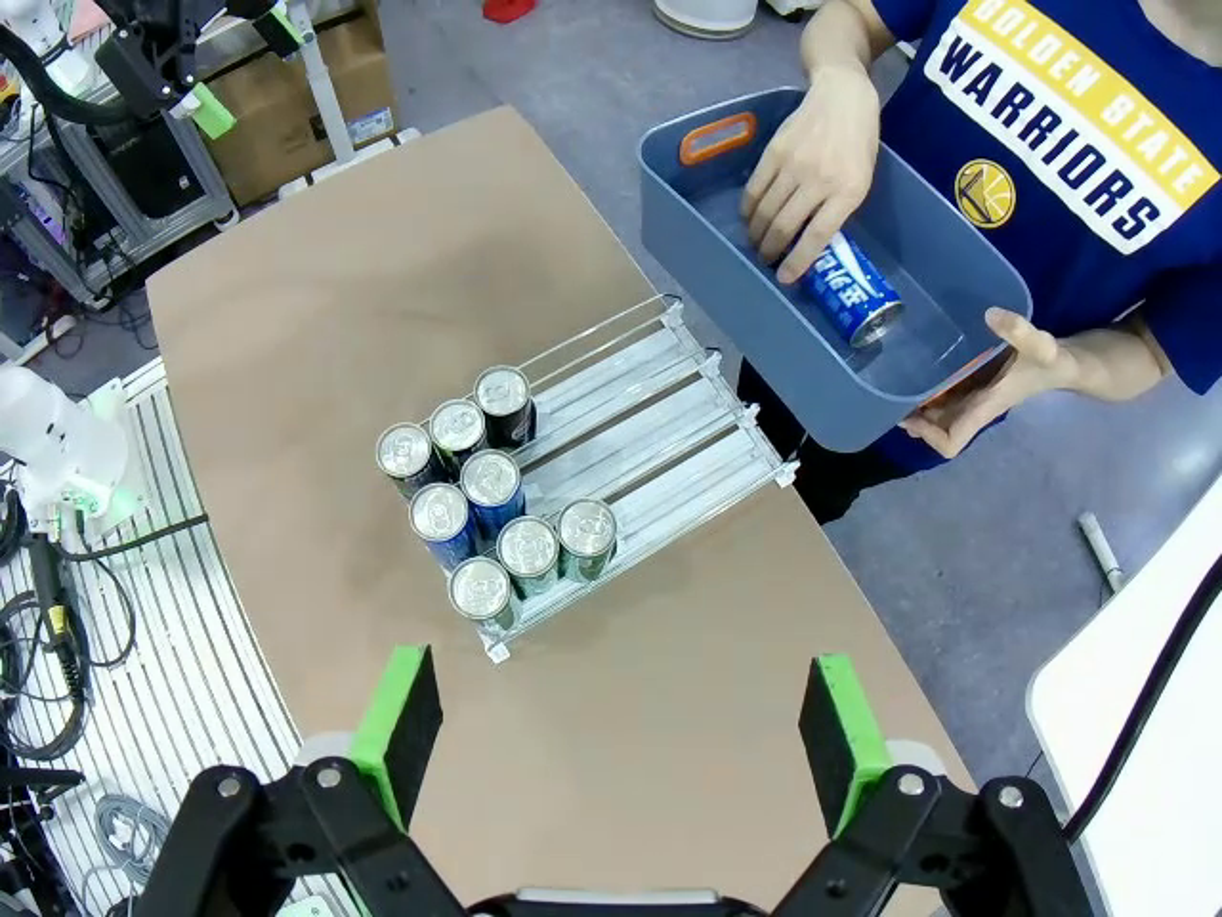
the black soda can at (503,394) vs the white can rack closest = The black soda can
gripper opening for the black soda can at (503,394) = 0.044 metres
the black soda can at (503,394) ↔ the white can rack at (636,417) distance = 0.181 metres
